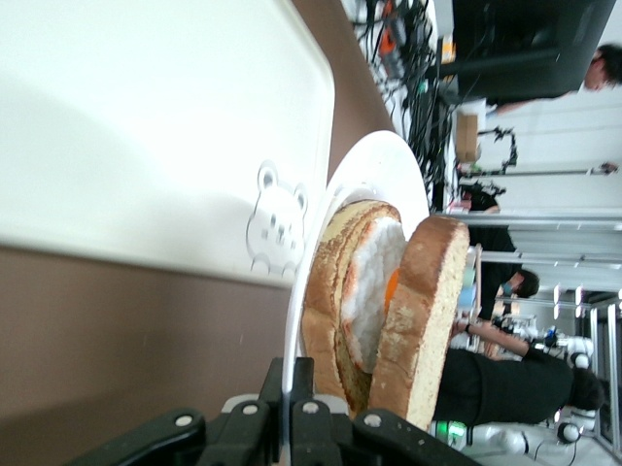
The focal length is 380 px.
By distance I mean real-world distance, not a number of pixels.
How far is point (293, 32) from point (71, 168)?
0.284 meters

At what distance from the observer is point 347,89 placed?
1.795 feet

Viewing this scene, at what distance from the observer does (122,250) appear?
0.694ft

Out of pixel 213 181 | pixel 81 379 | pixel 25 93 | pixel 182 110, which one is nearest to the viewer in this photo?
pixel 25 93

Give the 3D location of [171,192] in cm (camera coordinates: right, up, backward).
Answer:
(-9.3, 2.9, -24.3)

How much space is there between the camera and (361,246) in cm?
18.8

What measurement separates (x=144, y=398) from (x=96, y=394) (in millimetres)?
35

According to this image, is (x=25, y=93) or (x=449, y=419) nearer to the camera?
(x=25, y=93)

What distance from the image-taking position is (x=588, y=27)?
2.617ft

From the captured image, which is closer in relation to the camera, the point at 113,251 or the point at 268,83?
the point at 113,251

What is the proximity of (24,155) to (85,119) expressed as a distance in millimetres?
36

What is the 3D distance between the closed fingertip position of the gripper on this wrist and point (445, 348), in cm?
10.7

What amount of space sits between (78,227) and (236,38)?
19.9cm

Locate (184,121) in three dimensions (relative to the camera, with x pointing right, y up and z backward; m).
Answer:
(-0.087, 0.078, -0.251)

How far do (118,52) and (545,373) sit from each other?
213.3 centimetres

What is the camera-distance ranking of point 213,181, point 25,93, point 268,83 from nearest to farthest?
point 25,93, point 213,181, point 268,83

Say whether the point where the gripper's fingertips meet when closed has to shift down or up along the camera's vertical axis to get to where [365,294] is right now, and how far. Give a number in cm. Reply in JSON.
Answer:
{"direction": "up", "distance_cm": 3.4}

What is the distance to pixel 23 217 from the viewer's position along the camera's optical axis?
6.51 inches

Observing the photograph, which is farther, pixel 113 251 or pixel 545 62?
pixel 545 62

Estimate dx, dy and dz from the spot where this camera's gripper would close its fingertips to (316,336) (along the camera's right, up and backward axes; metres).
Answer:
(0.011, 0.015, -0.016)

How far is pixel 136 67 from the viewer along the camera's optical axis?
0.711 ft

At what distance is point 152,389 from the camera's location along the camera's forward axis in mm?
235

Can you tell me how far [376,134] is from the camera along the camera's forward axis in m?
0.195

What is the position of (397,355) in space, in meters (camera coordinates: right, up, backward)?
(0.036, -0.051, -0.162)

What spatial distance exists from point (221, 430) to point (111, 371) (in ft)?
0.433

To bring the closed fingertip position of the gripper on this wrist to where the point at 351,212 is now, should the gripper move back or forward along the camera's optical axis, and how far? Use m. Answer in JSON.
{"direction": "forward", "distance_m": 0.032}

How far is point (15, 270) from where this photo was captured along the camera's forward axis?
0.538 feet
